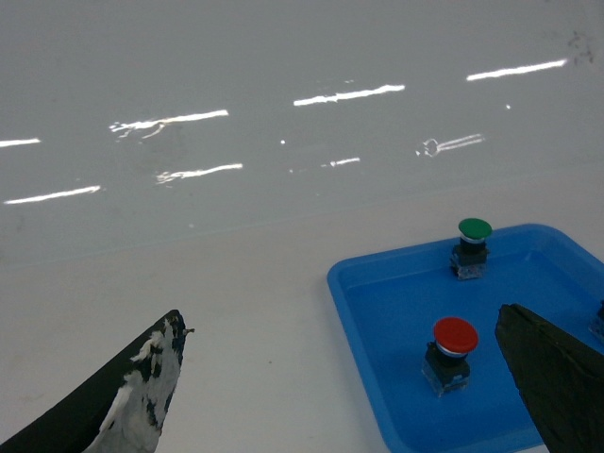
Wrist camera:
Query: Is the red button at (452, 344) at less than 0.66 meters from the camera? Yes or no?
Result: yes
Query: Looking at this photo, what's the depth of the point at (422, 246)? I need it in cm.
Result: ~50.7 centimeters
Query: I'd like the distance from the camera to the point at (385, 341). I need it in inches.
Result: ~16.7 inches
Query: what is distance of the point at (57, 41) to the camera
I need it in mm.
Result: ~532 millimeters
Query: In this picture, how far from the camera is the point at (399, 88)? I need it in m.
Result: ~0.629 meters
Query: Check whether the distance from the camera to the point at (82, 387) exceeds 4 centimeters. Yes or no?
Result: yes
